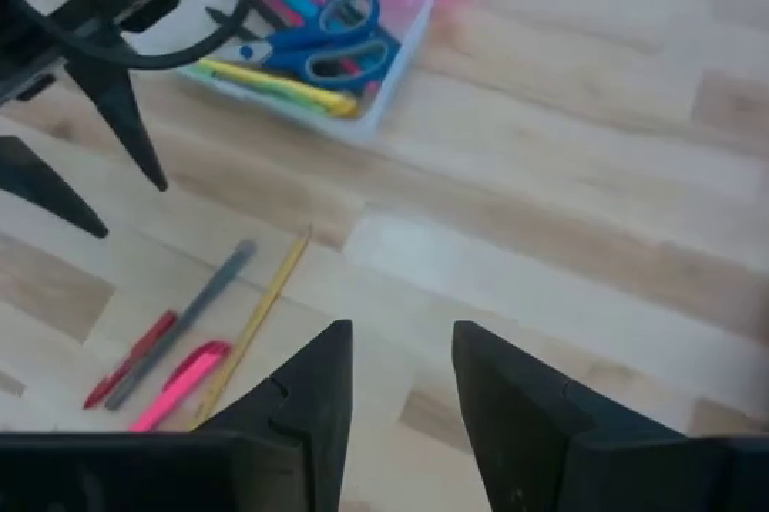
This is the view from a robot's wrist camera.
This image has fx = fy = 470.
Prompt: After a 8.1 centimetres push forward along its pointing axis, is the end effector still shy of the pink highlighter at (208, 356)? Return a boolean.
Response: true

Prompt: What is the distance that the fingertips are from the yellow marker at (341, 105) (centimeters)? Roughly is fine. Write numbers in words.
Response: twenty-six centimetres

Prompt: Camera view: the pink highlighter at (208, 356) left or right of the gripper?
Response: left

